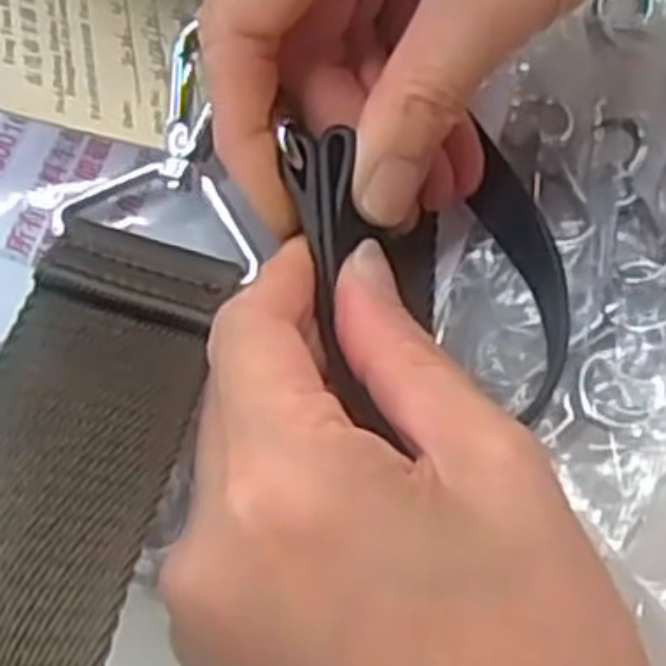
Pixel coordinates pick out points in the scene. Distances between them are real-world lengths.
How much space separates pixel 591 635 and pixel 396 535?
1.49 inches

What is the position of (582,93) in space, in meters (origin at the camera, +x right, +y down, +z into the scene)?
(0.071, -0.068, 0.311)

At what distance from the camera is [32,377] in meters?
0.22

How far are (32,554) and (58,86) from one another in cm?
10.9

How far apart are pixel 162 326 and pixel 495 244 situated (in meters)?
0.09

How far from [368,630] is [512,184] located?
0.14 m

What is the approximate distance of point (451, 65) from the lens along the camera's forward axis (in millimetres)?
233

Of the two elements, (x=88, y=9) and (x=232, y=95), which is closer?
(x=232, y=95)

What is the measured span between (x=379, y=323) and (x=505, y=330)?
0.06 metres

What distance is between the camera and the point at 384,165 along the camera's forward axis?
24.6 centimetres

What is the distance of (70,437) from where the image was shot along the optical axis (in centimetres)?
21.3

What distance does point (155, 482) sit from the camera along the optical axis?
0.21m

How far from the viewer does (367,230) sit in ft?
0.83

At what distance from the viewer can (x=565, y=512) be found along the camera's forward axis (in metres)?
0.20

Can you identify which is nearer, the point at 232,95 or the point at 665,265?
the point at 232,95

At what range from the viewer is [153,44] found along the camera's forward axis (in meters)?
0.28

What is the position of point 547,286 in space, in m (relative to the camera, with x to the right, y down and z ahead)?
(0.054, -0.012, 0.278)

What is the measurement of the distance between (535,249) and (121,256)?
4.03 inches

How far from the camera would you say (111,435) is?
21.4 centimetres

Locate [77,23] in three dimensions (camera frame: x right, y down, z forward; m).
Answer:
(-0.060, -0.073, 0.265)
